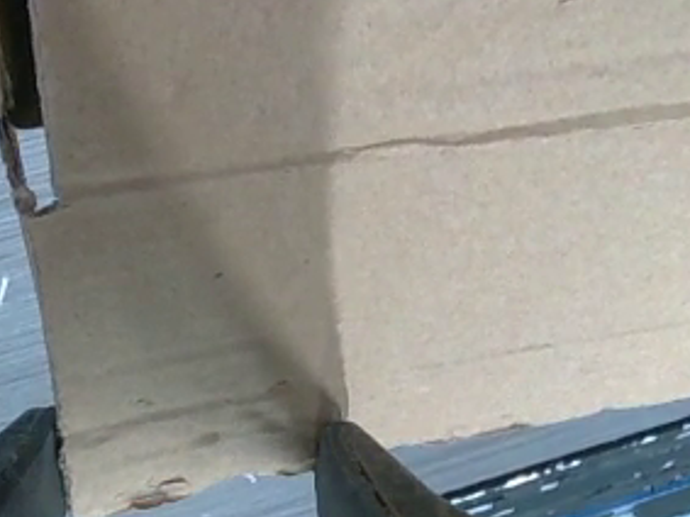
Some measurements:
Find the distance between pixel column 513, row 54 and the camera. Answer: 0.122 m
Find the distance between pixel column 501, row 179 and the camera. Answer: 0.130 m
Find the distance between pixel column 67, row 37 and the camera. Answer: 0.104 m
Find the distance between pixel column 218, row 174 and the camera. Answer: 0.118 m
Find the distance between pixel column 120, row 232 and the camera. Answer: 0.118 m
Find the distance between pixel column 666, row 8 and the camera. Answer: 0.125 m
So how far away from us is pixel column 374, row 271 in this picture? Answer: 0.132 m
